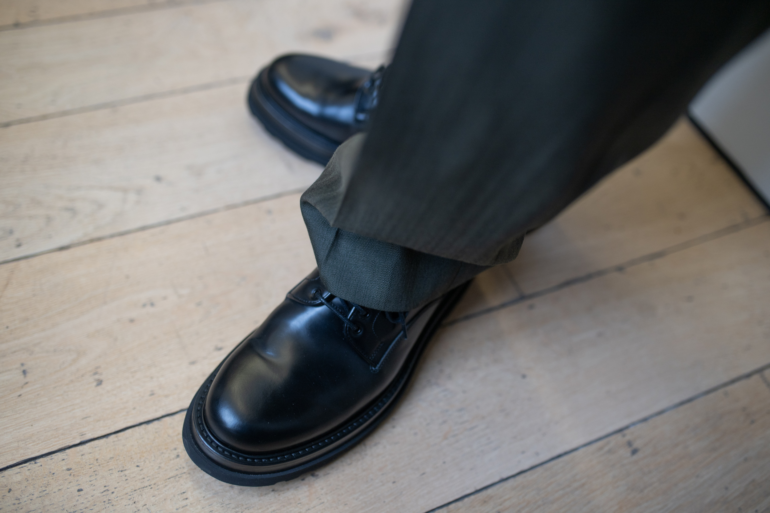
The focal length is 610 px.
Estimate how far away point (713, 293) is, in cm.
59.7
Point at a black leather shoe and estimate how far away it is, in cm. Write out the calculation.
Position in the image: (305, 386)
Endpoints: (192, 458), (467, 284)
Apparent size = √((467 − 192)² + (458 − 284)²) = 325 px
Physical size ≈ 23.6 cm
Distance from the camera = focal length × physical size / apparent size = 610 × 23.6 / 325 = 44.3 cm
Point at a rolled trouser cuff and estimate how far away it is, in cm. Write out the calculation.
Position in the image: (371, 254)
Endpoints: (302, 196), (437, 296)
Apparent size = √((437 − 302)² + (296 − 196)²) = 168 px
Physical size ≈ 11.4 cm
Distance from the camera = focal length × physical size / apparent size = 610 × 11.4 / 168 = 41.4 cm
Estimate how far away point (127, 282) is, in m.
0.52
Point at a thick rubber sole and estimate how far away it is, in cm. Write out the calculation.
Position in the image: (320, 446)
Endpoints: (209, 474), (468, 284)
Apparent size = √((468 − 209)² + (474 − 284)²) = 321 px
Physical size ≈ 23.5 cm
Distance from the camera = focal length × physical size / apparent size = 610 × 23.5 / 321 = 44.7 cm
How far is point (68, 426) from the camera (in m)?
0.46
